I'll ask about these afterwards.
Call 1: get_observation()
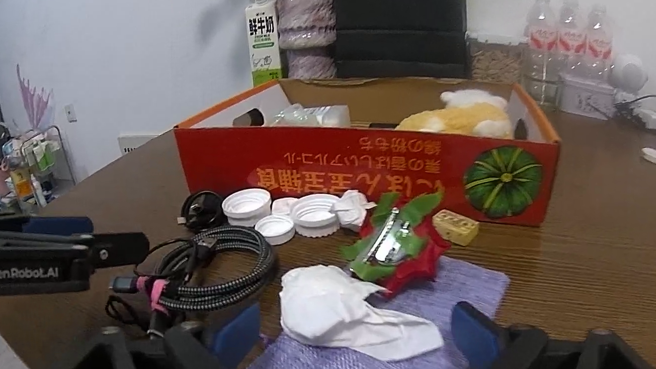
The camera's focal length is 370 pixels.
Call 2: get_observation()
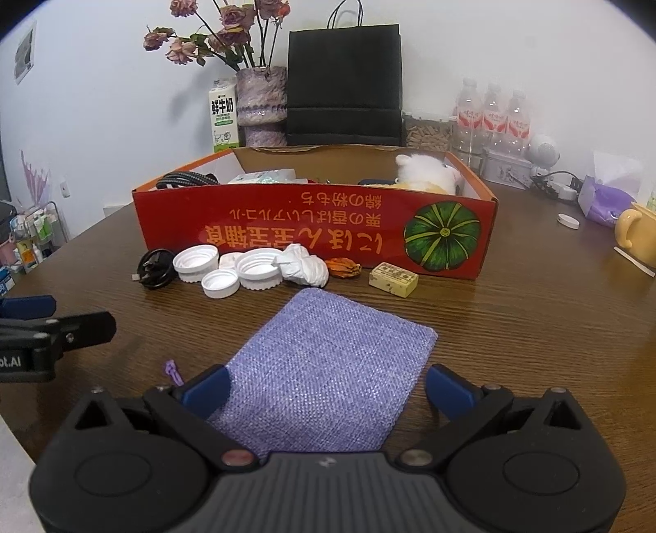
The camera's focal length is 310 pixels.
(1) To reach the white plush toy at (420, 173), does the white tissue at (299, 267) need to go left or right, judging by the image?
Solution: right
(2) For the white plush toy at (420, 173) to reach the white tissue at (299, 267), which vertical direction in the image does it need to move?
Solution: down
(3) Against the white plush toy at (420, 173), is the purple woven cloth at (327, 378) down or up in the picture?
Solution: down
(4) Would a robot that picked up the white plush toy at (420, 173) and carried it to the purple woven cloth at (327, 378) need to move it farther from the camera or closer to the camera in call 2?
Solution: closer
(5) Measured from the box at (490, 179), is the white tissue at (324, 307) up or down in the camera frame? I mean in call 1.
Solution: down
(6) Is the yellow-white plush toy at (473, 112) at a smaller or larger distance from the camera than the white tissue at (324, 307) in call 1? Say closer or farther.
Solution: farther
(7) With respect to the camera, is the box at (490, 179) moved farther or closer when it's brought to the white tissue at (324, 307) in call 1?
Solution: closer
